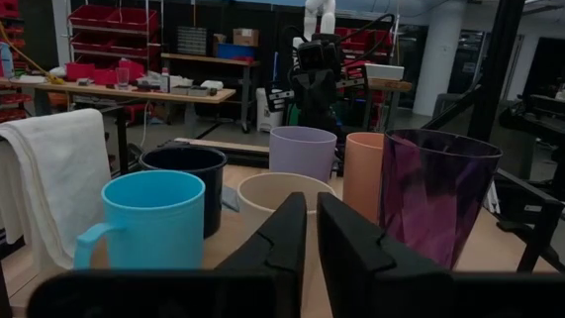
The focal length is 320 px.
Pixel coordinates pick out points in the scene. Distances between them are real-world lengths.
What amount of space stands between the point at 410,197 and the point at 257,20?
5.419 metres

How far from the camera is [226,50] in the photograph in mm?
5047

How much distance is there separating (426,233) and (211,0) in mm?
5611

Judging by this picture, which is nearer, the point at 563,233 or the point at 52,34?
the point at 563,233

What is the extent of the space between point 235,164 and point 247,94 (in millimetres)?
4609

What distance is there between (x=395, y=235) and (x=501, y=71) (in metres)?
0.568

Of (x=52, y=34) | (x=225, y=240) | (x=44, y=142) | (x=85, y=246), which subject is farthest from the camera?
(x=52, y=34)

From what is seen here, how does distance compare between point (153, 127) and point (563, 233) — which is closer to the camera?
point (563, 233)

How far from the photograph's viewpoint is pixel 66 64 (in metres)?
2.669

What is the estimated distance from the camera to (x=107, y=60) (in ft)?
17.140

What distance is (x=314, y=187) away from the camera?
299 mm

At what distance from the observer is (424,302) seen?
0.042 meters

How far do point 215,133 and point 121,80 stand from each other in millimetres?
2313

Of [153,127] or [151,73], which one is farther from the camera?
[153,127]

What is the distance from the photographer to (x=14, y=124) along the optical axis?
10.01 inches

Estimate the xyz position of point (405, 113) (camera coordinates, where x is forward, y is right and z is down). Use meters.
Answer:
(5.437, 2.101, -0.780)

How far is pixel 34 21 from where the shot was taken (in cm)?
472.4

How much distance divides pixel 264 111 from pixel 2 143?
5.066 m

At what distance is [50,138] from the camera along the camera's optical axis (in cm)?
28.0

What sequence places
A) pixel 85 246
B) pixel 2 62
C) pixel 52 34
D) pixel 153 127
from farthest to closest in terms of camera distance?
1. pixel 52 34
2. pixel 153 127
3. pixel 2 62
4. pixel 85 246

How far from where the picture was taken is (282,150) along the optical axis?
0.356 m

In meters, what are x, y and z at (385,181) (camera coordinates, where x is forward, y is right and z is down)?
(0.278, 0.090, 0.020)

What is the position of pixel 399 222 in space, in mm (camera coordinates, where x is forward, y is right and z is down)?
(272, 100, 54)
